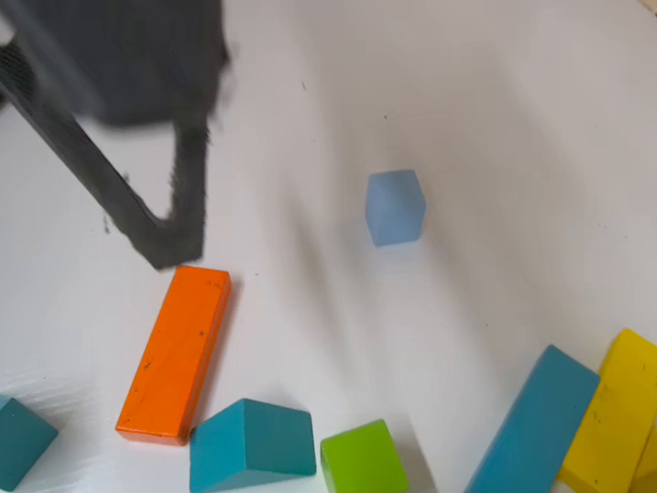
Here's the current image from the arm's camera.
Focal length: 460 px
> What's the actual width across the pale-blue cube located at (395, 198)?
3.6 cm.
> Can you tell how far the pale-blue cube located at (395, 198) is from the camera?
27.6 cm.
